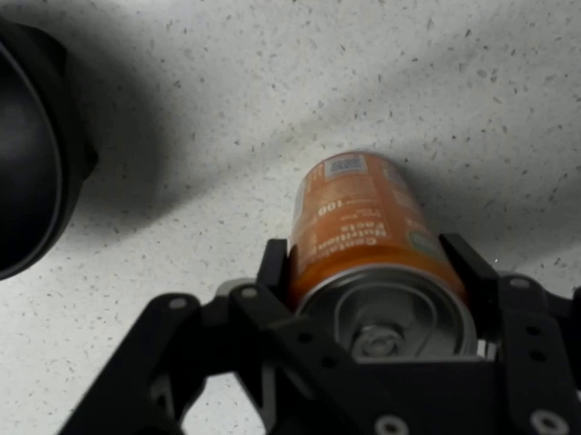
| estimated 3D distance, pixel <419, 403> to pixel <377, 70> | 14.8 centimeters |
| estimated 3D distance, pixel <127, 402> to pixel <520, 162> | 19.3 centimeters |
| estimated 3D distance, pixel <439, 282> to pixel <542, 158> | 11.3 centimeters |
